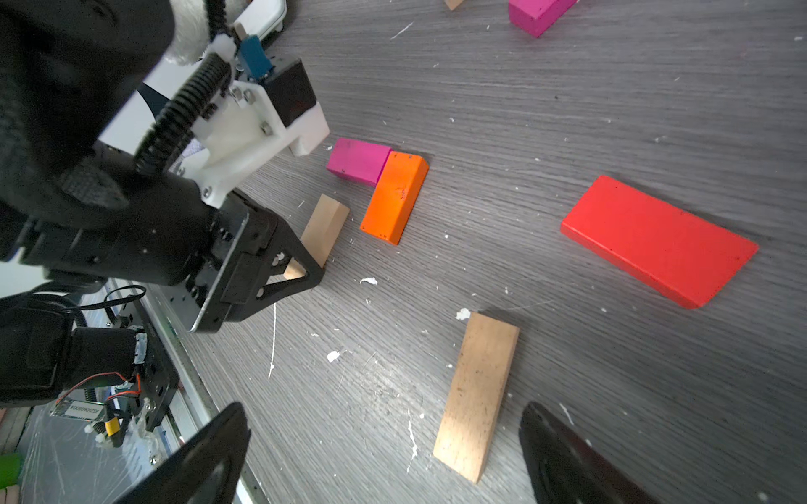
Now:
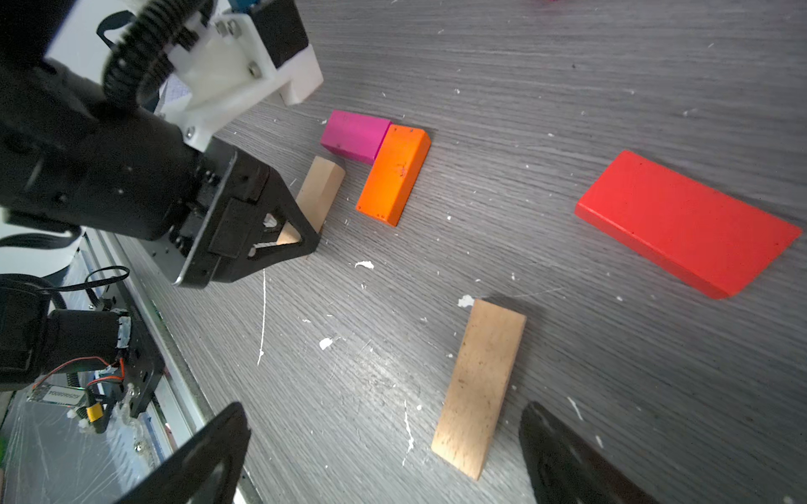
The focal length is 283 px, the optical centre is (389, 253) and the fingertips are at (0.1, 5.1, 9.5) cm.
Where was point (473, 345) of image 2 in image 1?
[470, 356]
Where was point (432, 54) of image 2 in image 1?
[428, 86]
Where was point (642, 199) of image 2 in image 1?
[619, 219]
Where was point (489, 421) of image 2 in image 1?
[486, 426]
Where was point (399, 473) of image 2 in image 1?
[404, 480]
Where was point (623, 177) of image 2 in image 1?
[601, 199]
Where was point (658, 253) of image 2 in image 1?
[635, 268]
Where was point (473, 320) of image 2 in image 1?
[470, 332]
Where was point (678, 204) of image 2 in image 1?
[651, 223]
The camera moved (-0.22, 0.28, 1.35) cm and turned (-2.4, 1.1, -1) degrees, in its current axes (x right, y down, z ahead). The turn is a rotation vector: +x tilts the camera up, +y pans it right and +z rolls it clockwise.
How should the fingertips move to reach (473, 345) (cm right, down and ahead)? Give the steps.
In image 1: (470, 356)
Lens distortion: small
With the camera's turn undone = (470, 356) rotated by (2.4, -1.1, 1) degrees = (461, 344)
Shift in x = 461 - 473 = -12 px
Pixels from centre = 461 - 389 = 72 px
Depth = (focal length * move right - pixels from centre * move ahead) / shift = (283 * (-0.22) - 72 * 1.35) / (-12) = (-62.26 - 97.2) / (-12) = -159.46 / (-12) = 13.3 cm
Right of the camera: about 4.0 cm
Down from the camera: about 4.0 cm
From the fingertips = (right, down, depth) - fingertips = (4.0, 4.0, 13.3) - (0.1, 5.1, 9.5) = (3.9, -1.1, 3.8) cm
Between the fingers? no
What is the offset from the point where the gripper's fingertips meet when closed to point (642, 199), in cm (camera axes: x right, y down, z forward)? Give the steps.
In image 1: (619, 219)
Lens distortion: small
With the camera's turn undone = (619, 219) rotated by (2.4, -1.1, 1) degrees = (612, 211)
Shift in x = 612 - 642 = -30 px
Pixels from centre = 612 - 389 = 223 px
Depth = (focal length * move right - pixels from centre * move ahead) / shift = (283 * (-0.22) - 223 * 1.35) / (-30) = (-62.26 - 301.05) / (-30) = -363.31 / (-30) = 12.1 cm
Right of the camera = (x - centre x) * depth / focal length = (642 - 389) * 12.1 / 283 = 10.8 cm
Down from the camera = (y - centre y) * depth / focal length = (199 - 253) * 12.1 / 283 = -2.3 cm
From the fingertips = (right, down, depth) - fingertips = (10.8, -2.3, 12.1) - (0.1, 5.1, 9.5) = (10.7, -7.4, 2.6) cm
Between the fingers? no
